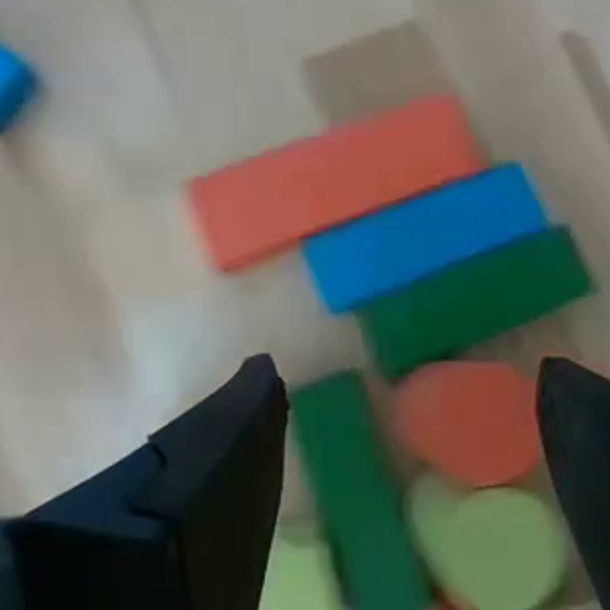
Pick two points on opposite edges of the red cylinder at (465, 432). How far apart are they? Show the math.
Physical size: about 2.9 cm
Opposite edges: (460, 360), (469, 484)
Size in pixels = sqrt((469 - 460)^2 + (484 - 360)^2) = 124 px
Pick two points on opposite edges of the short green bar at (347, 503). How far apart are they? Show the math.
Physical size: about 2.6 cm
Opposite edges: (318, 514), (399, 486)
Size in pixels = sqrt((399 - 318)^2 + (514 - 486)^2) = 86 px
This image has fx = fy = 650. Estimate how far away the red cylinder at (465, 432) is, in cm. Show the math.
Depth = focal length * physical size / size in pixels = 650 * 2.9 / 124 = 15.2 cm
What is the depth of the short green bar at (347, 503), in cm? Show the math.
Depth = focal length * physical size / size in pixels = 650 * 2.6 / 86 = 19.7 cm
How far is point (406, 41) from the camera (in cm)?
22.7
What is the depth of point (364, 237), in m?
0.203
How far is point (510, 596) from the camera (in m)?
0.151
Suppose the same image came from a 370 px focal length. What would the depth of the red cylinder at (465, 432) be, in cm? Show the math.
Depth = focal length * physical size / size in pixels = 370 * 2.9 / 124 = 8.7 cm
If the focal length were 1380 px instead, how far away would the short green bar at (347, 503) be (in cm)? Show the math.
Depth = focal length * physical size / size in pixels = 1380 * 2.6 / 86 = 41.7 cm
